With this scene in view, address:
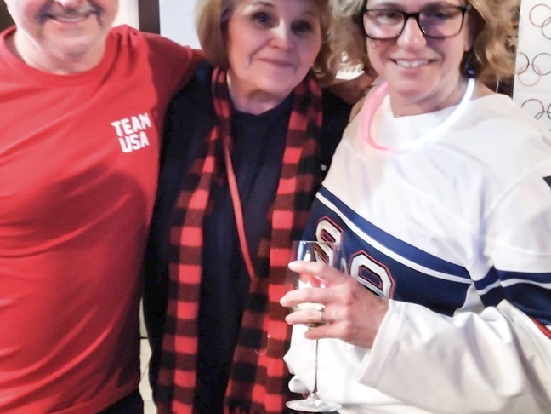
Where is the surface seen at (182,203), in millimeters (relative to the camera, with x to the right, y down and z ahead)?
(-171, -8, 1275)

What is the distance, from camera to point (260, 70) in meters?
1.29

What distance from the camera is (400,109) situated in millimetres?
1162

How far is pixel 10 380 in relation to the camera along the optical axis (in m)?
1.24

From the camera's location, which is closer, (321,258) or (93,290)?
(321,258)

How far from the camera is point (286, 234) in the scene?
4.03 ft

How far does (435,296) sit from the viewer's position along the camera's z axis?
109 centimetres

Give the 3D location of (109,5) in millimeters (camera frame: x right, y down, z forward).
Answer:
(-299, -361, 1221)

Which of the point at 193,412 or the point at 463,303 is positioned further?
the point at 193,412

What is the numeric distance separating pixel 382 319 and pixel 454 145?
285 mm

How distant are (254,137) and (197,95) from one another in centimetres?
16

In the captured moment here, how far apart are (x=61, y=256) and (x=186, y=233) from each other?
0.22 m

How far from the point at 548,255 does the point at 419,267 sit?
186 millimetres

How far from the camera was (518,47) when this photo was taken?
98.6 inches

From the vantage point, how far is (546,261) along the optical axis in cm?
98

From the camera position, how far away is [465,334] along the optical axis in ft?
3.27

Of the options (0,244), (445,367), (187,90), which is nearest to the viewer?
(445,367)

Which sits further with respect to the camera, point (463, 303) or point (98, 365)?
point (98, 365)

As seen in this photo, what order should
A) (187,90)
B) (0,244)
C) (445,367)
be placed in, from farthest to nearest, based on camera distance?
(187,90) → (0,244) → (445,367)

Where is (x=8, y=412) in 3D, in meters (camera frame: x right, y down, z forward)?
(-0.47, 0.36, 1.24)

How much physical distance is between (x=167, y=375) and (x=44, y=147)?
488 mm

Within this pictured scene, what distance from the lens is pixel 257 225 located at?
4.18 feet

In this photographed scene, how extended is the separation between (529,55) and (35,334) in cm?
201
